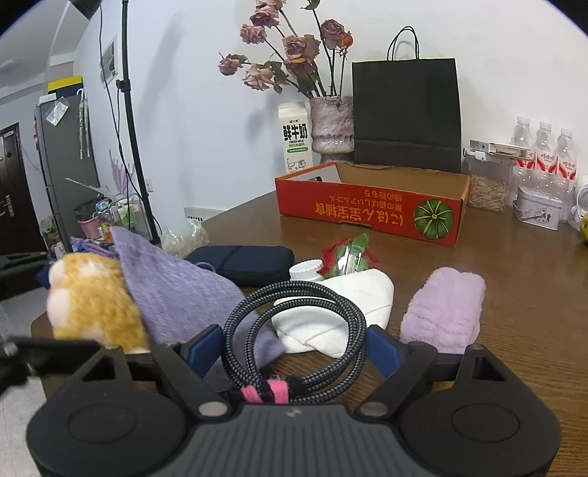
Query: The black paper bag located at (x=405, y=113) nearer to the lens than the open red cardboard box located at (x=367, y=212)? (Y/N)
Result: N
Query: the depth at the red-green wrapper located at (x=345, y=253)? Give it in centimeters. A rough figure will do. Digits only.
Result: 27
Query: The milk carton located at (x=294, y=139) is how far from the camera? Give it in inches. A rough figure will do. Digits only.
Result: 25
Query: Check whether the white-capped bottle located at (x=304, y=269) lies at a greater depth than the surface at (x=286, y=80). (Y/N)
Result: N
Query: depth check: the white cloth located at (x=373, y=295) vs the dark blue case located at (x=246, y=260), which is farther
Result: dark blue case
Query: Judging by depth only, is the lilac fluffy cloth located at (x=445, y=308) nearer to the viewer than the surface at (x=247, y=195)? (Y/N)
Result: Y
